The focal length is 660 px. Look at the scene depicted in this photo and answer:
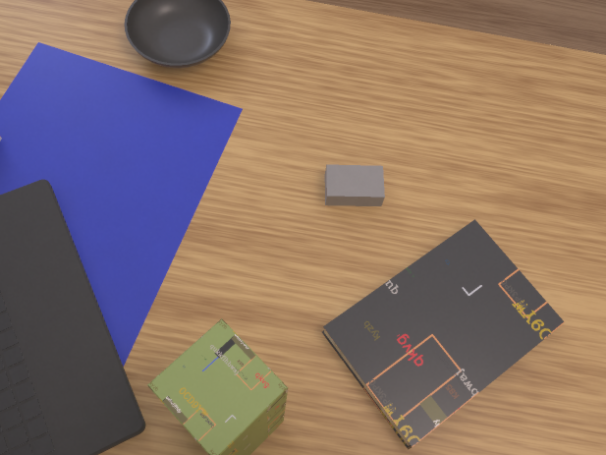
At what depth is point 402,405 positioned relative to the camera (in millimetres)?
660

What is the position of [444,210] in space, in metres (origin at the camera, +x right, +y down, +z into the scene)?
(0.167, -0.020, 0.774)

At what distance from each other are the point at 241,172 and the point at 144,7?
0.26 metres

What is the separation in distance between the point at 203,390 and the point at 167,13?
1.812ft

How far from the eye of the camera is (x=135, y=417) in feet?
2.15

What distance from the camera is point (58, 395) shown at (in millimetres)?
662

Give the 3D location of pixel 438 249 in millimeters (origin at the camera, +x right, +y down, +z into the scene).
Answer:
(150, 24, 729)

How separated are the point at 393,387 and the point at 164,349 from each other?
0.784 feet

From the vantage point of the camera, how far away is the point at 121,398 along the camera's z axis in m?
0.66

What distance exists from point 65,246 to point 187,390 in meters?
0.31

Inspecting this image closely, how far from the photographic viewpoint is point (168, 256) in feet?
2.42

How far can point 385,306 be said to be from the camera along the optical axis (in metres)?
0.70

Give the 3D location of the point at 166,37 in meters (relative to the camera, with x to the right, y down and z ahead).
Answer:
(-0.173, -0.241, 0.849)

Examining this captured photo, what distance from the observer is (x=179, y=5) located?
0.86m

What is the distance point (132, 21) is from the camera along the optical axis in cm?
83.3

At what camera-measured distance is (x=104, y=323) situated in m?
0.69
